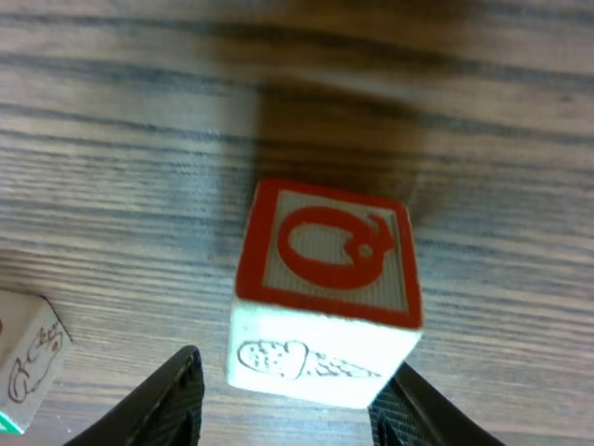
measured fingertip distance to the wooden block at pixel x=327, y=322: 39 mm
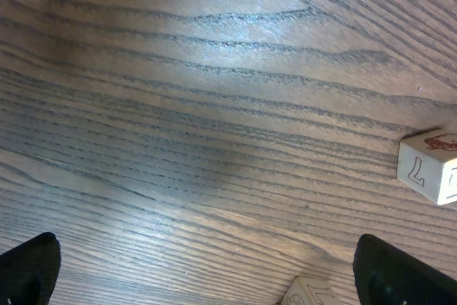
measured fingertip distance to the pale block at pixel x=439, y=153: 145 mm
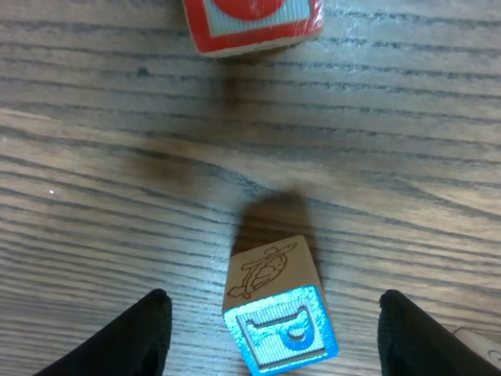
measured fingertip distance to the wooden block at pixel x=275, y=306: 5 mm
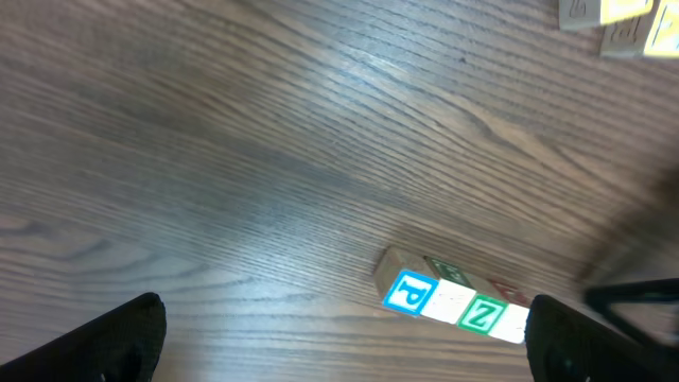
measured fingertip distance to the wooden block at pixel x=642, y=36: 228 mm
